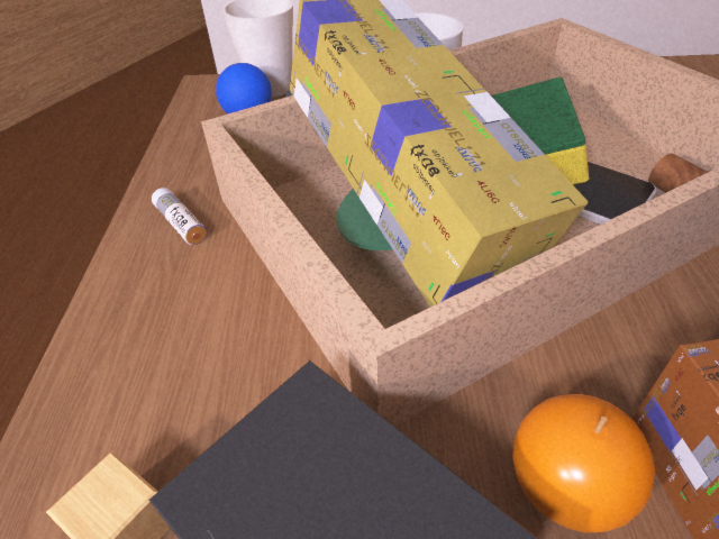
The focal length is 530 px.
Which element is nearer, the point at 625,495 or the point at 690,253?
the point at 625,495

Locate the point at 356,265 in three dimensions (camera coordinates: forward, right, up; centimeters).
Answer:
(39.1, -0.2, 0.3)

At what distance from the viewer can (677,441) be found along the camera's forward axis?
25.4 centimetres

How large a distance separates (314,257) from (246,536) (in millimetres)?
143

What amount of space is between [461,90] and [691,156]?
10.69 inches

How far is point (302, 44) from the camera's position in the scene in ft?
1.163

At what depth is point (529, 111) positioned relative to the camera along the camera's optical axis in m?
0.434

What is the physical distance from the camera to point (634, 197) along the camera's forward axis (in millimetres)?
425

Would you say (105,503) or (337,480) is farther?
(105,503)

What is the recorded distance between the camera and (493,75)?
0.519 metres

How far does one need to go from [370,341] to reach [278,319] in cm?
12.6

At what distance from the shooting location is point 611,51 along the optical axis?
1.601ft

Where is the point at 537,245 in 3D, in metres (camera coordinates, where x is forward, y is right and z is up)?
(0.291, 0.098, 0.013)

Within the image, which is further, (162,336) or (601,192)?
(601,192)

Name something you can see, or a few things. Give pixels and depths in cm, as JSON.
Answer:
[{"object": "box", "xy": [426, 146], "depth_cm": 27.7}, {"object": "battery", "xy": [179, 216], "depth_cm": 41.6}, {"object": "ball", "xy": [242, 88], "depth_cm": 51.5}, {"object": "cup", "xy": [263, 37], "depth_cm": 53.9}]

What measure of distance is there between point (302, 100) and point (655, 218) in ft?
0.801

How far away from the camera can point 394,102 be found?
0.963 ft

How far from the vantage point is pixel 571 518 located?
9.08 inches
